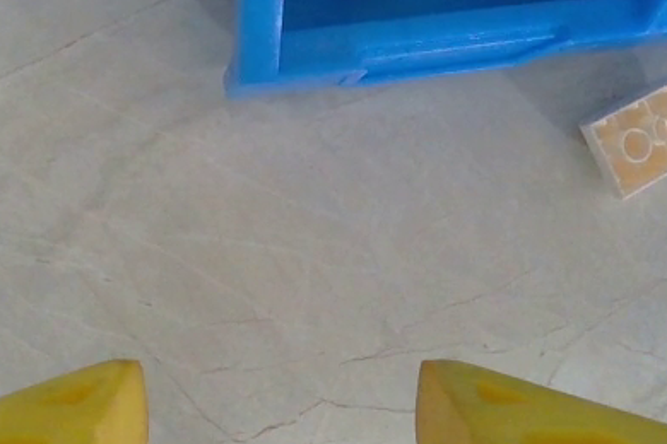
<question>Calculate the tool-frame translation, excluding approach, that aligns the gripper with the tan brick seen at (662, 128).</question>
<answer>15.3 centimeters to the right, 3.8 centimeters down</answer>
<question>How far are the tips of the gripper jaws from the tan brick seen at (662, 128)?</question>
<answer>About 23.4 centimeters</answer>
